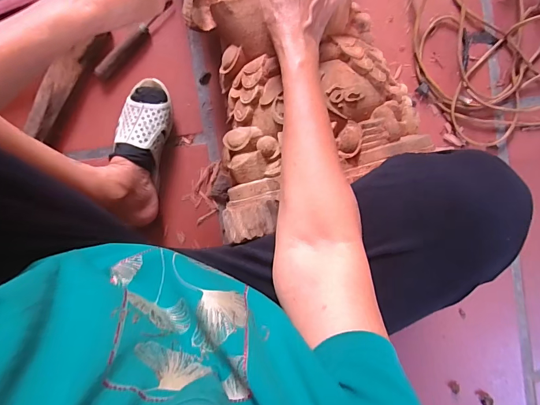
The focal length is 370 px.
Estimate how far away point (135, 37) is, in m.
0.606
